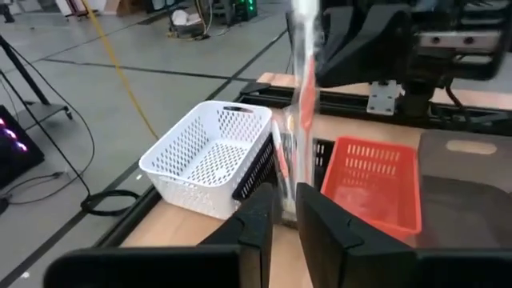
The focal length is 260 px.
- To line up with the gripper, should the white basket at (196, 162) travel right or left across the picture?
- right
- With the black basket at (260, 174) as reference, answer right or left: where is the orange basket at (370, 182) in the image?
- right
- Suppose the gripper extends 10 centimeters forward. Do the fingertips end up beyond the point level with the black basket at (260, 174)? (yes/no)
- no
